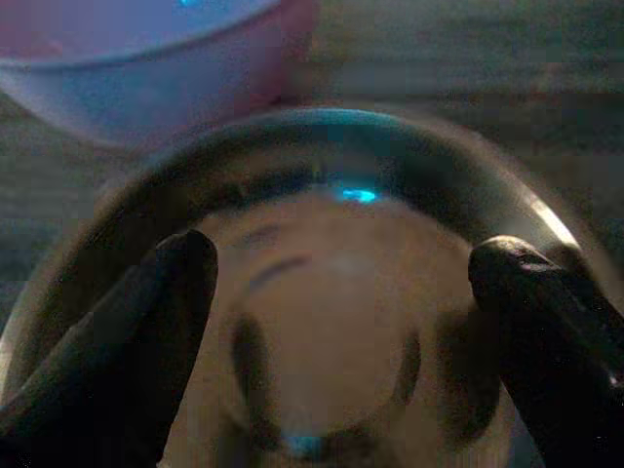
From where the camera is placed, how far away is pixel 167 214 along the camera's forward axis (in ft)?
0.41

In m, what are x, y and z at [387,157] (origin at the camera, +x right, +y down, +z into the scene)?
(0.025, -0.023, 0.130)

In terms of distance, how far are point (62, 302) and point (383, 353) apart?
0.09m

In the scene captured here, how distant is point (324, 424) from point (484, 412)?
40 mm

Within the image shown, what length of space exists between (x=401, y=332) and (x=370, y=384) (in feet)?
0.06

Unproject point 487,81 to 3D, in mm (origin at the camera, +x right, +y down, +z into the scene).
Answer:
(79, -66, 177)

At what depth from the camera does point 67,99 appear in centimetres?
12.3

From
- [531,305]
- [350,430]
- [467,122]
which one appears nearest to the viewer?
[531,305]

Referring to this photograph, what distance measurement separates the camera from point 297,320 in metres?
0.12

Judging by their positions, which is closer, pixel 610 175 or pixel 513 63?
pixel 610 175

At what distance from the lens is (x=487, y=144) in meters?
0.15

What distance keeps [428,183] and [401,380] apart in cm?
6.1

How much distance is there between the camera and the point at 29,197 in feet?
0.53

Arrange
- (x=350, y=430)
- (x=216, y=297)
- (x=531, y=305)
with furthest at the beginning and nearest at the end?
(x=216, y=297) > (x=350, y=430) > (x=531, y=305)

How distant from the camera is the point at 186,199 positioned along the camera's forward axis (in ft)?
0.42

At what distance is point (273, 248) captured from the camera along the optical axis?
133mm

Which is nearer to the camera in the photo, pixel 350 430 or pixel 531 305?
pixel 531 305

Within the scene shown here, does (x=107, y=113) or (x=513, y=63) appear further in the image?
(x=513, y=63)

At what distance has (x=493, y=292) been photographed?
85 mm

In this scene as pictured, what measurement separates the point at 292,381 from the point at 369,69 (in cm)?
14.9

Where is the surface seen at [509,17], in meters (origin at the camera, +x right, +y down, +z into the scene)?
(0.105, -0.112, 0.208)

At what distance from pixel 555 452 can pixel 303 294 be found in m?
0.07

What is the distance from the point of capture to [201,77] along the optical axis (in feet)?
0.41
